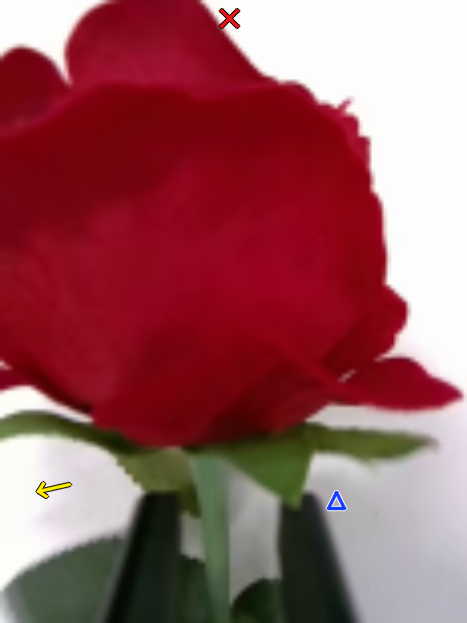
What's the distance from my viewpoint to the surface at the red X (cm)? 12.9 centimeters
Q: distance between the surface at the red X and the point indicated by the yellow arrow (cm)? 16.5 centimeters
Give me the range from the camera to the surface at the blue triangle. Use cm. 12.1 centimeters
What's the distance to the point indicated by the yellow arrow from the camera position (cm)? 11.4 centimeters
